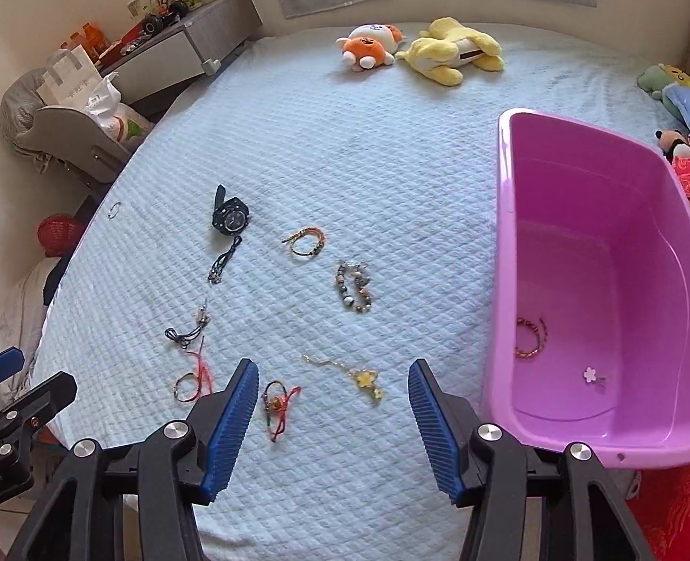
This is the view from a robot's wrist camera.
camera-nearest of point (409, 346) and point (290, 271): point (409, 346)
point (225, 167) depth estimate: 25 in
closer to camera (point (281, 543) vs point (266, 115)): point (281, 543)
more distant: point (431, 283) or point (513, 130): point (431, 283)
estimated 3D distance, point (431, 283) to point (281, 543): 16 in
